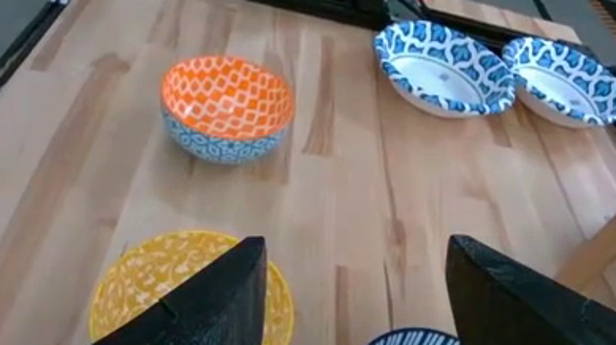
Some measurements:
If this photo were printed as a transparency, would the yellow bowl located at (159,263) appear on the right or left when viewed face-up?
left
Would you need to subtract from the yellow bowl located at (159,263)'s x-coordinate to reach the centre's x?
no
